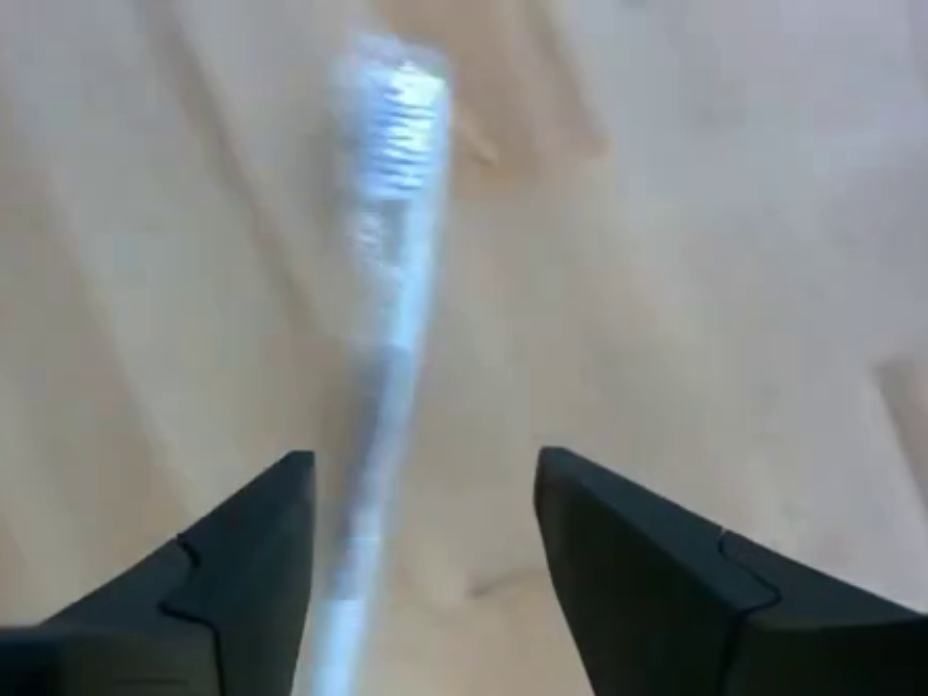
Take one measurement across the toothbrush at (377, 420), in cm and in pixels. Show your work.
True span ≈ 14.7 cm
Opposite edges: (360, 671), (403, 45)
Span in pixels = √((403 - 360)² + (671 - 45)²) = 627 px
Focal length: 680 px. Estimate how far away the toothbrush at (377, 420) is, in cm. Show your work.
Depth = focal length × true span / span in pixels = 680 × 14.7 / 627 = 15.9 cm
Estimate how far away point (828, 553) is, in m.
0.17
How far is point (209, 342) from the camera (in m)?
0.15
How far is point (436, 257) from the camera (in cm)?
16.0
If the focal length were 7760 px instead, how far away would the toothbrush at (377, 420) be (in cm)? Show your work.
Depth = focal length × true span / span in pixels = 7760 × 14.7 / 627 = 181.9 cm
